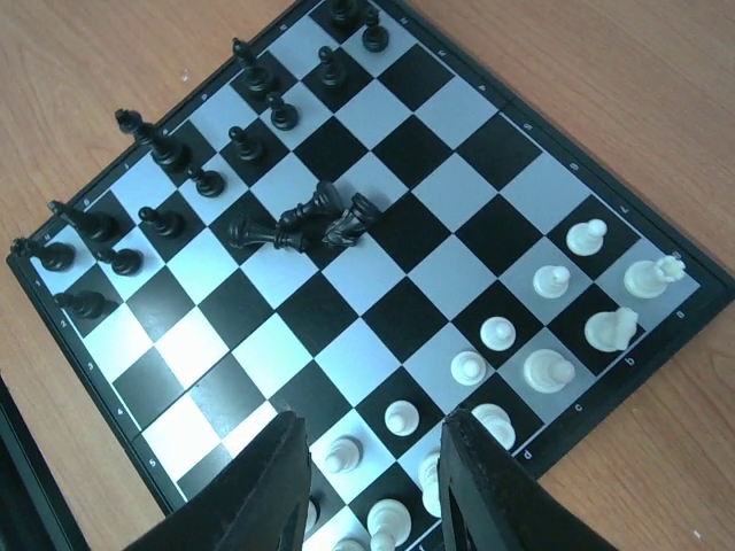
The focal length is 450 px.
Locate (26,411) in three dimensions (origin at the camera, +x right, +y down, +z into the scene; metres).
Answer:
(-0.203, 0.081, 0.264)

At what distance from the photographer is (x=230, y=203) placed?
0.251 m

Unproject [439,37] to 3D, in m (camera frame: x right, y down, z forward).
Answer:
(0.040, -0.134, 0.253)

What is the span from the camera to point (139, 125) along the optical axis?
0.229 meters

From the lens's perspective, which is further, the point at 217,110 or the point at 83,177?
the point at 83,177

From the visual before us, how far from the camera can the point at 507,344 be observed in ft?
0.685

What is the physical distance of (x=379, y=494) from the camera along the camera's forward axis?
8.25 inches

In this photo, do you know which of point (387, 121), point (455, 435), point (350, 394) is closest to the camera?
point (455, 435)

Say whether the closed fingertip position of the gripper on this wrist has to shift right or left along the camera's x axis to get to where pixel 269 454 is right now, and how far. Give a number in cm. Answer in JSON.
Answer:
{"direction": "left", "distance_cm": 1.7}

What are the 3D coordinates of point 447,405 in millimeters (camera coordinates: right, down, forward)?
(37, 62, 212)

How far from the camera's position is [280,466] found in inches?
2.85

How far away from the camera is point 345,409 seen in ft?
0.721

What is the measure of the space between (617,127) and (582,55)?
4.8 cm

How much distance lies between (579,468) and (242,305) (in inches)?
7.29

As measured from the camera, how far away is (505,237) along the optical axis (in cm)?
22.4

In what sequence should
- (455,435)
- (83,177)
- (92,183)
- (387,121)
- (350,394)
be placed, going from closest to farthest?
(455,435) → (350,394) → (387,121) → (92,183) → (83,177)

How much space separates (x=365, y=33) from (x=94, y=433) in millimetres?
276

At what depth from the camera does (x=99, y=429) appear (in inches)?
10.05

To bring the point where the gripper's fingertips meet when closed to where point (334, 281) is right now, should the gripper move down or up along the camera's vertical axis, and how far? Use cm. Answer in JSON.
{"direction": "up", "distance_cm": 3.0}

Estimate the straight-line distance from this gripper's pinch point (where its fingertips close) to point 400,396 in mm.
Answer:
125

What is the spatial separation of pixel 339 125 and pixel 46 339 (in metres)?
0.219

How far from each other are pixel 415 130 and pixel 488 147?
0.040 meters

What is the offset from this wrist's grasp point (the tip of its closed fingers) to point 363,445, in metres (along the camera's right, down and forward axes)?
(-0.003, 0.048, 0.120)

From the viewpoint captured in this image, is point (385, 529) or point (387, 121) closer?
point (385, 529)

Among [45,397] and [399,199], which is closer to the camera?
[399,199]

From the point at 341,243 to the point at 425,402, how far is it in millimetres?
88

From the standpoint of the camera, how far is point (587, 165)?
0.732ft
